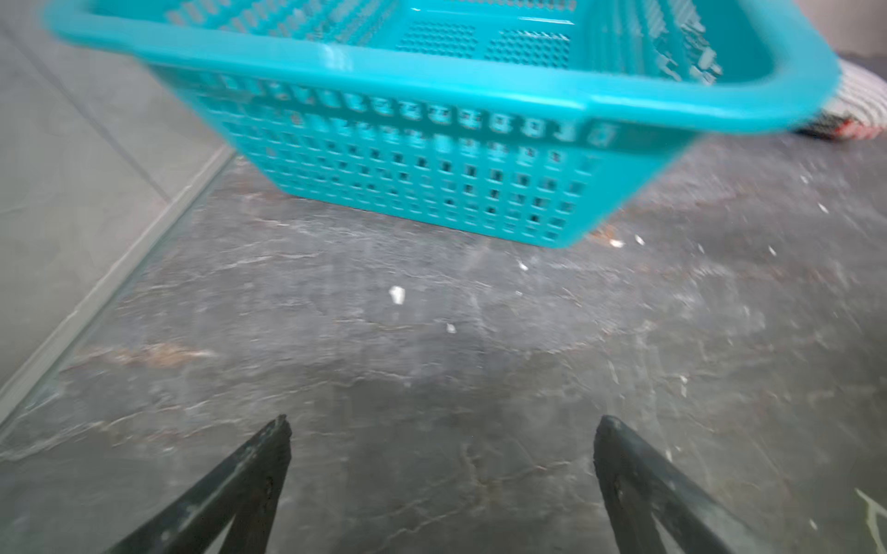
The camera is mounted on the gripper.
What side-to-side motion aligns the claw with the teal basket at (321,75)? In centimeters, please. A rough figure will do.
3 cm left
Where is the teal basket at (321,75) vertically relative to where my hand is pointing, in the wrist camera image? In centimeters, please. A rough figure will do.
9 cm up
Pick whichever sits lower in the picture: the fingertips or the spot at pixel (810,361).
the fingertips
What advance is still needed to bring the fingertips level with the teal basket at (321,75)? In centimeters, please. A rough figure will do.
approximately 4 cm
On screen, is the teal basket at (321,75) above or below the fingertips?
above
